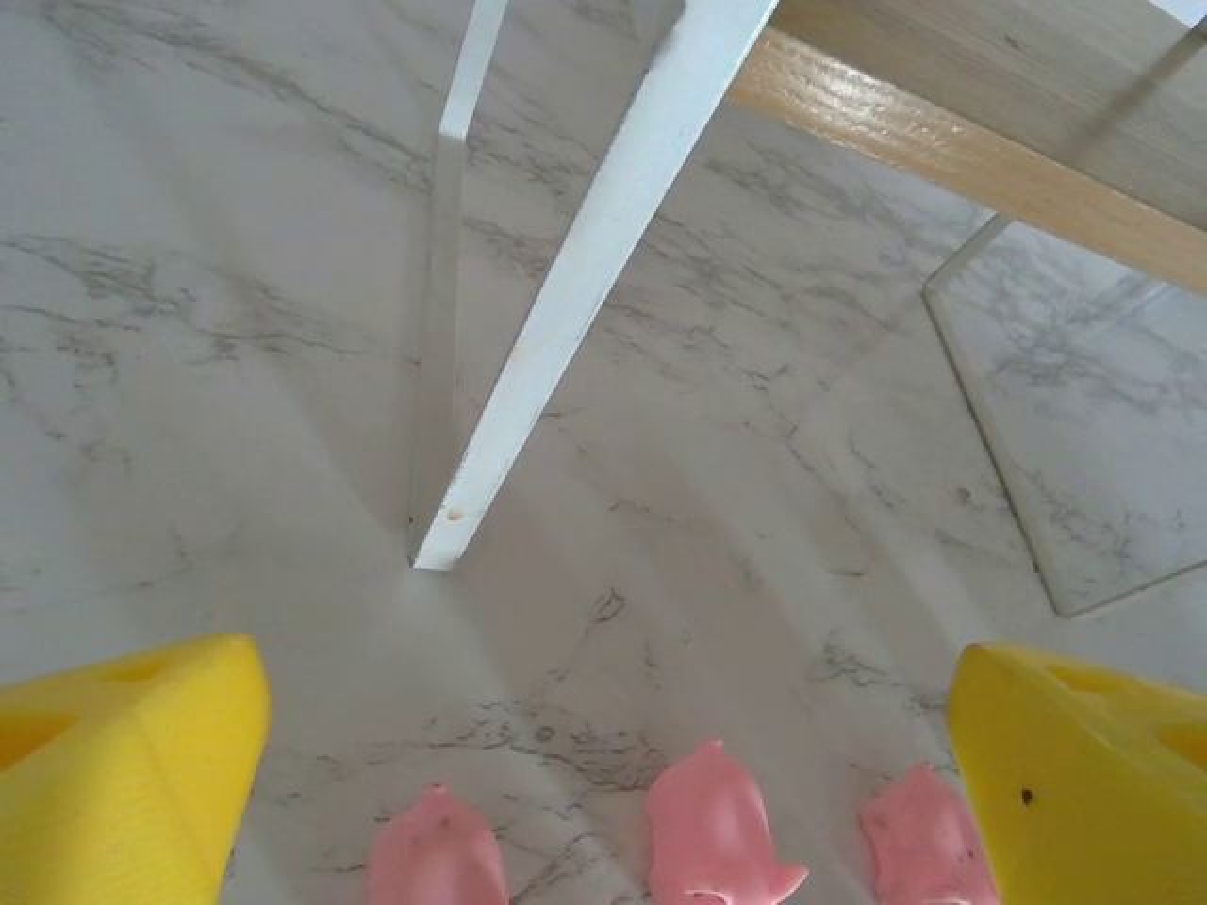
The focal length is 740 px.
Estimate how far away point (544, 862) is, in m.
0.18
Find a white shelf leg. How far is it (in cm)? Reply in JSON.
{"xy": [702, 51], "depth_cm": 9.4}
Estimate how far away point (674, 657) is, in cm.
22.9
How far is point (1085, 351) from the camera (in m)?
0.48
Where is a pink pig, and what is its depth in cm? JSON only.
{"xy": [713, 856], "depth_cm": 17.5}
